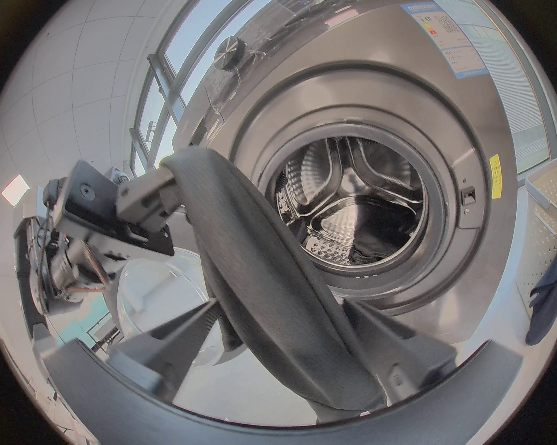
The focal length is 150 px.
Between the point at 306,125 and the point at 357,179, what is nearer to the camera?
the point at 306,125

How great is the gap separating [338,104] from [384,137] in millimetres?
68

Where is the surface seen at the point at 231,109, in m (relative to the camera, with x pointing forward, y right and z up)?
(0.201, -0.076, 0.182)

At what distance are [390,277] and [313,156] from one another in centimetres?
42.1

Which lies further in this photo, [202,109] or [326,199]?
[326,199]

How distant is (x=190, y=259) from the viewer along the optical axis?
0.28 m

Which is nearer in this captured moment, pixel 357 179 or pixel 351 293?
pixel 351 293

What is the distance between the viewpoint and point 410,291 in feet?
0.67

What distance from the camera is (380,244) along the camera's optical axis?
0.33m

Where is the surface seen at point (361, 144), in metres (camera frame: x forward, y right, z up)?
(0.375, 0.239, 0.227)

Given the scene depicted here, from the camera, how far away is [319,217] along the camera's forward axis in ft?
1.90

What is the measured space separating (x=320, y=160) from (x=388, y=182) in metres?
0.23

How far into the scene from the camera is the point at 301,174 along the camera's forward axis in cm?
53.8

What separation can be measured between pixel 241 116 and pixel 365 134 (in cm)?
18.0

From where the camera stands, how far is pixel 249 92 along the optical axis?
175 millimetres

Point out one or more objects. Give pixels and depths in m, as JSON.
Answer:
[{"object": "open drum", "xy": [348, 219], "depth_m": 0.517}]

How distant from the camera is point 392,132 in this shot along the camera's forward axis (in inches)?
5.10

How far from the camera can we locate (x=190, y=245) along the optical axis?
0.928ft
